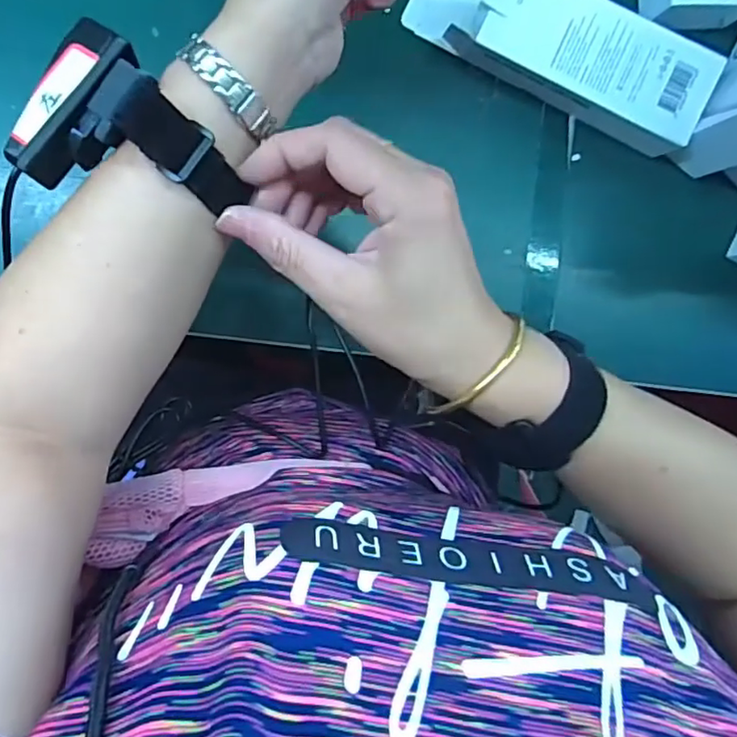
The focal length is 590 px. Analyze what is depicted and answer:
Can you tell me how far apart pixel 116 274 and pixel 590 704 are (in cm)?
21.9

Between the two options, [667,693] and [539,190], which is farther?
[539,190]

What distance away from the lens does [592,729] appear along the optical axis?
185 mm

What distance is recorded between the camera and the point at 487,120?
42.4 centimetres

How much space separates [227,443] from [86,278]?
0.179m

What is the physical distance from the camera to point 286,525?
21.1cm

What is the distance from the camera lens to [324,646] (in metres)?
0.182

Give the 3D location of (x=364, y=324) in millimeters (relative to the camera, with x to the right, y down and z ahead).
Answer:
(-4, -20, 251)

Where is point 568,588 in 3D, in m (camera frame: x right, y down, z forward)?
(0.066, 0.073, 0.221)

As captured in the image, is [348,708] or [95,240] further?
[95,240]

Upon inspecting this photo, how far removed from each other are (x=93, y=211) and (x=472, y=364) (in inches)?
6.83

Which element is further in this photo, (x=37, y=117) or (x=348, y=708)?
(x=37, y=117)

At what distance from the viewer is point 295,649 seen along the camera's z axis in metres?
0.178

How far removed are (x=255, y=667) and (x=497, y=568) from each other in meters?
0.092

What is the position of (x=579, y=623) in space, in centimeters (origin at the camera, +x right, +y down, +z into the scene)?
(6.6, 8.1, 21.1)

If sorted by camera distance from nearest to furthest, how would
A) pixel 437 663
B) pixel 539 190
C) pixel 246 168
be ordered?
1. pixel 437 663
2. pixel 246 168
3. pixel 539 190

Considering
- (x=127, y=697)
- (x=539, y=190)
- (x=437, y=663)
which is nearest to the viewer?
(x=127, y=697)

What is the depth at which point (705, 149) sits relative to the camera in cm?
41.3

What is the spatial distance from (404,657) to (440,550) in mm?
43

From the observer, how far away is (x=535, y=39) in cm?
38.6

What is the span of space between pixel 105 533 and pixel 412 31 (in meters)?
0.387

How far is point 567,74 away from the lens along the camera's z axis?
0.393 metres

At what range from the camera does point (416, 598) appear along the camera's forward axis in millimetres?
202
